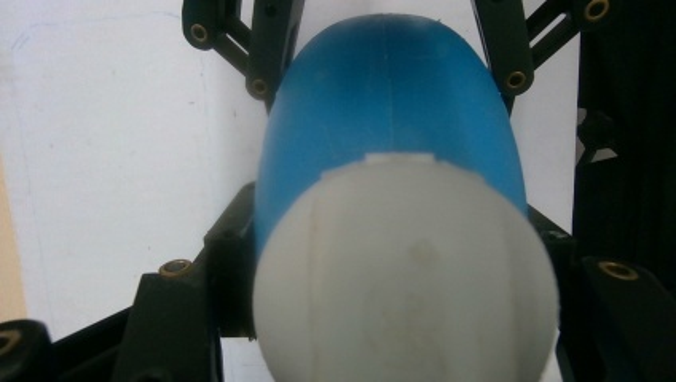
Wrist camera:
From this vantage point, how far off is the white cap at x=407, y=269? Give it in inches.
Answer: 2.1
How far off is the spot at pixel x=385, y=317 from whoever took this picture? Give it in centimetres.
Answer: 5.3
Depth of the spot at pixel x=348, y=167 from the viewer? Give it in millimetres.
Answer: 67
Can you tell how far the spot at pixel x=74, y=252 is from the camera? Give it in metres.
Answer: 0.323
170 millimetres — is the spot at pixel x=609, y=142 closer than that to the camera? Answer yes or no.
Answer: No.
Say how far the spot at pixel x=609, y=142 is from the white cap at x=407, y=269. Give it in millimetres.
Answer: 473
